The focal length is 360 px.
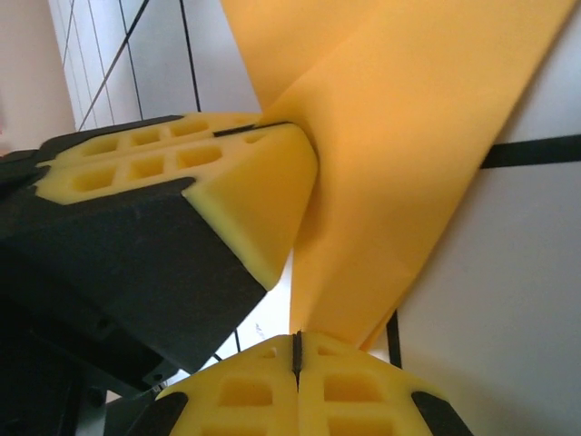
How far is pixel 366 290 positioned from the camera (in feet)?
0.290

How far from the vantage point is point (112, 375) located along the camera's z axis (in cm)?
9.2

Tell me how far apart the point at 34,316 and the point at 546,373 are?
0.100 metres

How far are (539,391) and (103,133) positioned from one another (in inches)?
4.70

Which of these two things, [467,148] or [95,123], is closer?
[467,148]

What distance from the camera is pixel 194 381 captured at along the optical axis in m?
0.068

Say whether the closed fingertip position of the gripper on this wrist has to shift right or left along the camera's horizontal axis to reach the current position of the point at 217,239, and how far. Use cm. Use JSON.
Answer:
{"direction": "left", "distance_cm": 1.7}

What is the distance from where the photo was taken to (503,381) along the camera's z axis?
69mm

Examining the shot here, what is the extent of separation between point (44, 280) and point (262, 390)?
4.8cm

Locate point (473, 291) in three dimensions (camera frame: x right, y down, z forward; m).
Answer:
(0.036, 0.014, 0.070)

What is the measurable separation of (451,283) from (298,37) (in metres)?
0.072

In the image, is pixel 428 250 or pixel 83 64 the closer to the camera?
pixel 428 250

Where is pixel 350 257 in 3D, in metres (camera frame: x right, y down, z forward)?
(0.015, 0.009, 0.090)

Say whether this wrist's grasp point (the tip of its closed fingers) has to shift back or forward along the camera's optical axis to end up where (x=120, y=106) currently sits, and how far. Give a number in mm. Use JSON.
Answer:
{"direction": "forward", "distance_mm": 194}

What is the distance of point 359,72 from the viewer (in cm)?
7.8

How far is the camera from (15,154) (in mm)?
98

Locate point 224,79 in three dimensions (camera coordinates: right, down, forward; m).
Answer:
(-0.025, -0.054, 0.136)

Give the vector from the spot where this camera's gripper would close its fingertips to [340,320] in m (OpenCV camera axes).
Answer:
(0.012, -0.008, 0.003)

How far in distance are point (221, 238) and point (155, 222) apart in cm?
1.4

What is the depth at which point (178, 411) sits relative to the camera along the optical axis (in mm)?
59

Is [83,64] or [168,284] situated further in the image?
[83,64]

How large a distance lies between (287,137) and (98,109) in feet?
1.176

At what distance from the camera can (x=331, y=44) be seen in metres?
0.085

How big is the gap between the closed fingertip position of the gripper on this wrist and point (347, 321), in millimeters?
15

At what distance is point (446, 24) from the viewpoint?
6.2 cm
